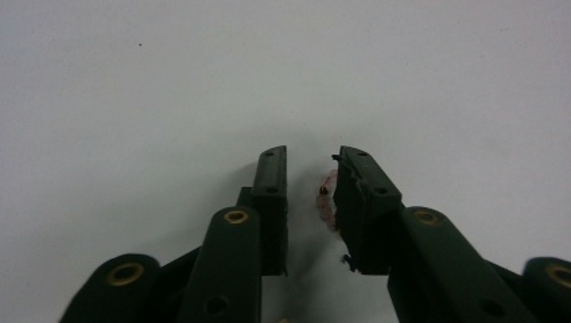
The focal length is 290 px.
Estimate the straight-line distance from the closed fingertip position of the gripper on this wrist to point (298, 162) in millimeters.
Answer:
13

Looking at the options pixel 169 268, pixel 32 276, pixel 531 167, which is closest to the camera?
pixel 169 268

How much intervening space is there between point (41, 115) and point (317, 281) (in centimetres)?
14.2

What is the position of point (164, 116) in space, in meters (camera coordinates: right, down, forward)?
(-0.055, -0.021, 0.133)

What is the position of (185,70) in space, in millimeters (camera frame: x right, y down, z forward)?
(-50, -46, 146)

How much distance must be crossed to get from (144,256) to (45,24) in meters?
0.168

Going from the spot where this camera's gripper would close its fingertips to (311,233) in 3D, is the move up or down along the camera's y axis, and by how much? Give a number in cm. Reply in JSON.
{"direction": "down", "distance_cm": 2.0}

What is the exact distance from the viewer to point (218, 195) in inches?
4.60

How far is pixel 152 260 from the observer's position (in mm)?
62

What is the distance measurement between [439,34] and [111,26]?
0.180m

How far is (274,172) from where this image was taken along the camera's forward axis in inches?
3.36

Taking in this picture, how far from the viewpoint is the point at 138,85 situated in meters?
0.141

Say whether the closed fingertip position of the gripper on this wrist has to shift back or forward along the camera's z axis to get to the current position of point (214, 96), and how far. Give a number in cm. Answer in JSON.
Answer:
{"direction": "forward", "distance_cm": 2.5}

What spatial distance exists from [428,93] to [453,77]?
0.018 meters

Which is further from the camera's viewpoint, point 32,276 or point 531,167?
point 531,167

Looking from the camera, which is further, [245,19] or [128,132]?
[245,19]

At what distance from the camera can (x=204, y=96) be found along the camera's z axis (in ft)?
0.455

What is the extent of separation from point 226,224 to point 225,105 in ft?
0.263

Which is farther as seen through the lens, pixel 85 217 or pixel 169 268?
pixel 85 217

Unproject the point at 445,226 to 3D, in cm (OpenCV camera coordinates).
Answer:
(3.8, 1.5, 6.9)

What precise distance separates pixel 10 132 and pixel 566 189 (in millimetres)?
239

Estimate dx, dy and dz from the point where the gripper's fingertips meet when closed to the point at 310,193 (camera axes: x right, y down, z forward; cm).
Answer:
(0.0, 0.5, 0.4)

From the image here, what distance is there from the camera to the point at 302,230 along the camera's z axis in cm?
11.1

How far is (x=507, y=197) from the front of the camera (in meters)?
0.118

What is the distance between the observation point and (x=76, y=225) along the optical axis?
0.111 metres

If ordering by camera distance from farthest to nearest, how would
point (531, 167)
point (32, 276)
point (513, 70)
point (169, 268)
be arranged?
point (513, 70) → point (531, 167) → point (32, 276) → point (169, 268)

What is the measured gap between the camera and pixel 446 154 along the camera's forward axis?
0.414 ft
